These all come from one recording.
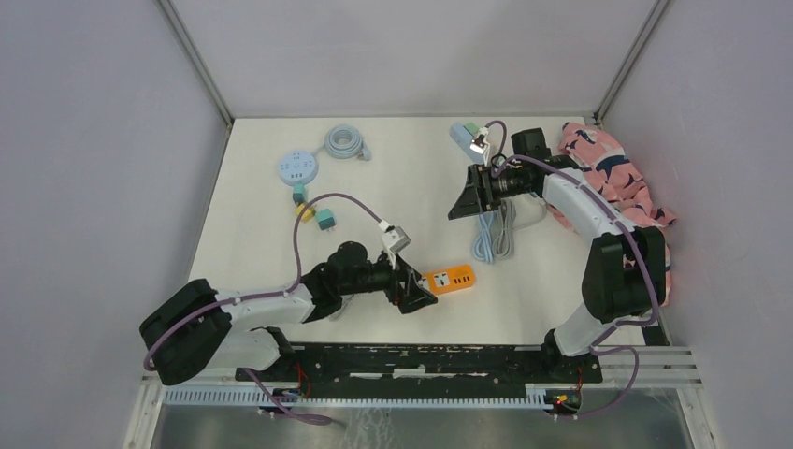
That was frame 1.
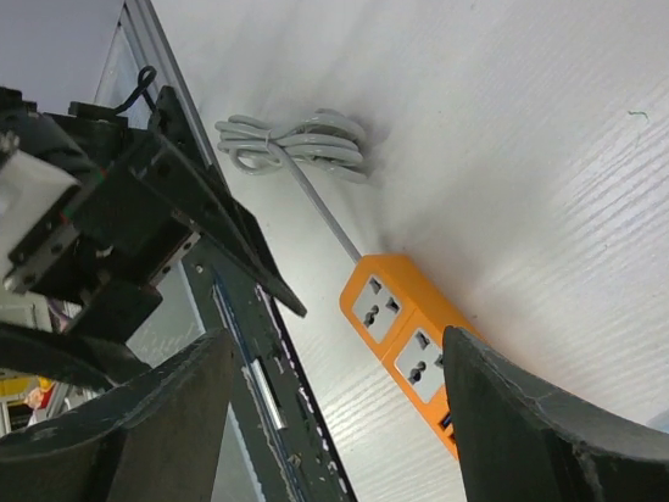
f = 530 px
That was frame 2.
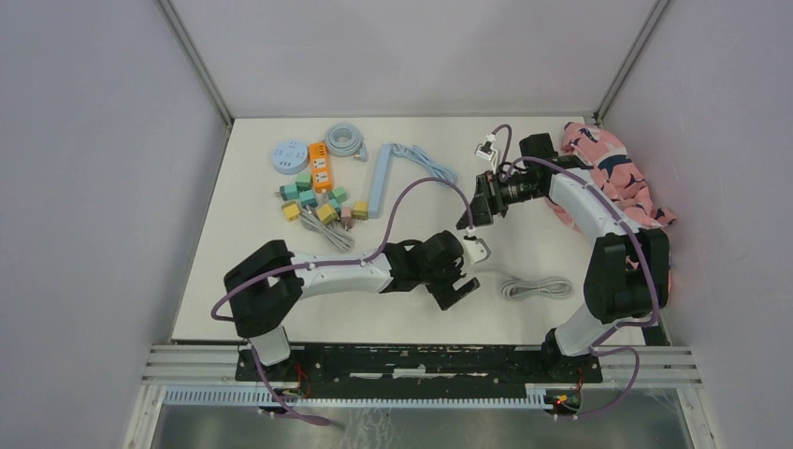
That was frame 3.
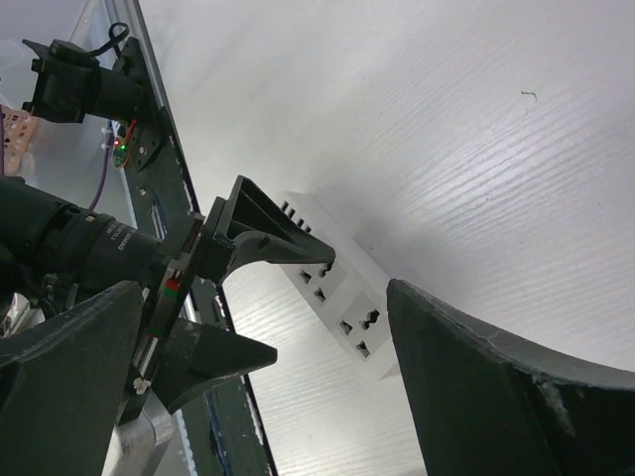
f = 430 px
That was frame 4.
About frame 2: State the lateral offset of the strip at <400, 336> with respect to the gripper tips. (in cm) 3.8 centimetres to the right
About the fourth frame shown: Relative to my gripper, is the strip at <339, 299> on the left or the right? right
